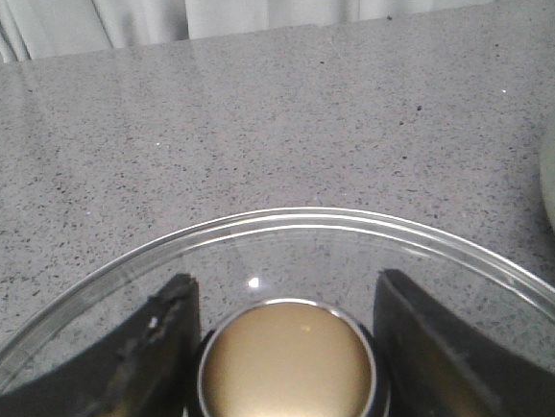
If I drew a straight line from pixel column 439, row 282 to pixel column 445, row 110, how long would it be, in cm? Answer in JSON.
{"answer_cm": 16.3}
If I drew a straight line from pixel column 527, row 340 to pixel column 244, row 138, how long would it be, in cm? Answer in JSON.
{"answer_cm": 20.4}
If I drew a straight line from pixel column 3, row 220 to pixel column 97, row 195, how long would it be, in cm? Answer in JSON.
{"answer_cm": 5.0}
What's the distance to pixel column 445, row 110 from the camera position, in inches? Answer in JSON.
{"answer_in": 12.9}
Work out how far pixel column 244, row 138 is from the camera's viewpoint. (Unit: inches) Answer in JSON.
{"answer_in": 12.5}
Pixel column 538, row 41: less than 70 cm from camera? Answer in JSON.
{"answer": true}
